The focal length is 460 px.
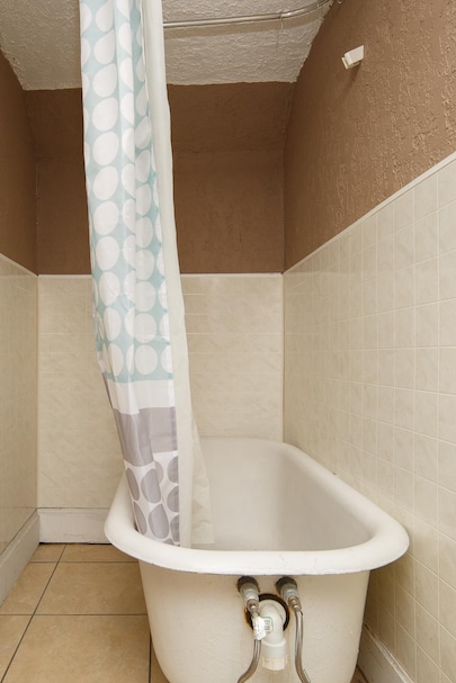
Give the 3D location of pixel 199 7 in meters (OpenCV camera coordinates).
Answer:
(-0.10, -1.15, 1.63)

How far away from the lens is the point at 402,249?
1.17 meters

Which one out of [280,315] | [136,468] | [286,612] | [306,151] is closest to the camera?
[286,612]

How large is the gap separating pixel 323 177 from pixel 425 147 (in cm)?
70

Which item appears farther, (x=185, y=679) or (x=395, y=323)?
(x=395, y=323)

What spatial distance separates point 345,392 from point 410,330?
450mm

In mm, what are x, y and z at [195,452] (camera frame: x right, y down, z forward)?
(-89, 296, 1192)

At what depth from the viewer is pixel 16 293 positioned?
6.42ft

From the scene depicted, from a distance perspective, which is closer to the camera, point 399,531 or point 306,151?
point 399,531

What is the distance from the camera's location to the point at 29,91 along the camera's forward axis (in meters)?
2.09

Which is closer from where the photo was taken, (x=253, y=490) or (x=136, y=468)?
(x=136, y=468)

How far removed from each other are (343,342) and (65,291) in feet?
4.74

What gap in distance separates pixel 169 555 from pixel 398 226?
95 cm

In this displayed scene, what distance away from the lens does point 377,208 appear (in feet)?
4.28

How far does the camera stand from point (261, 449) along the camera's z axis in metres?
2.08

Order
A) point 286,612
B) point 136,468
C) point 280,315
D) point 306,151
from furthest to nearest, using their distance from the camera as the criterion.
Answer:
point 280,315 → point 306,151 → point 136,468 → point 286,612

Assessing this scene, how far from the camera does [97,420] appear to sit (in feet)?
7.44

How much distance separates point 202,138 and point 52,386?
57.3 inches

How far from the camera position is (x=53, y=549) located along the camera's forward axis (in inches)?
83.5

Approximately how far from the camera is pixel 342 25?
5.09 ft

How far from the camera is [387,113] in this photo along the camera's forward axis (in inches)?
49.6

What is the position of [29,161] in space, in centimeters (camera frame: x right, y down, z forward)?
(-97, -87, 220)

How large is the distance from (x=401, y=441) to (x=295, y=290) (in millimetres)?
1122
